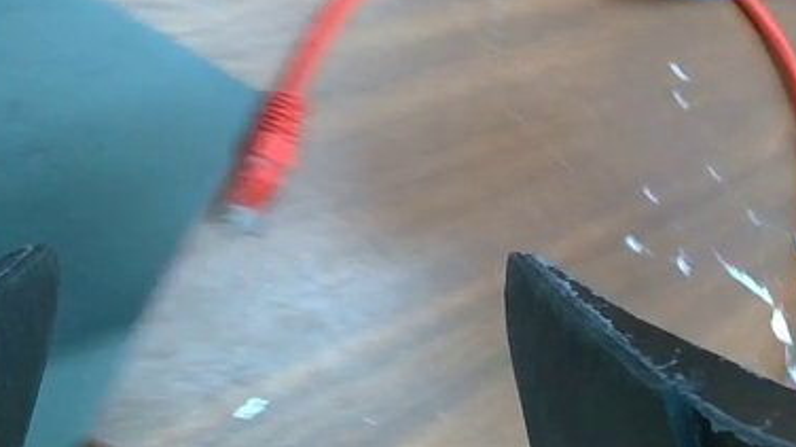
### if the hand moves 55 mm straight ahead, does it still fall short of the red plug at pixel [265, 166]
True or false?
true

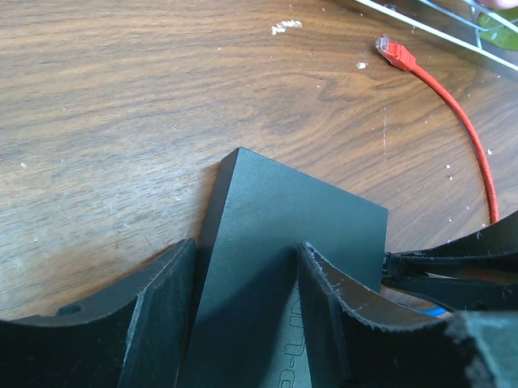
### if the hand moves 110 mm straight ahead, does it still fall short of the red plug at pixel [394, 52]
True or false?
true

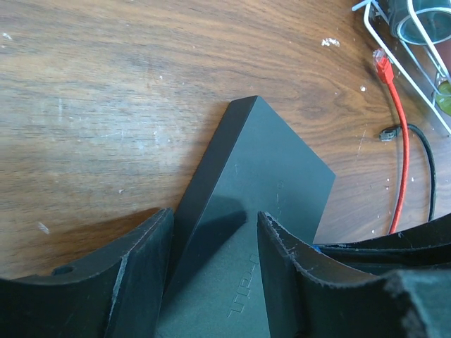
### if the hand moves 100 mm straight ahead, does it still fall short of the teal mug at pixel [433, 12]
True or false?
true

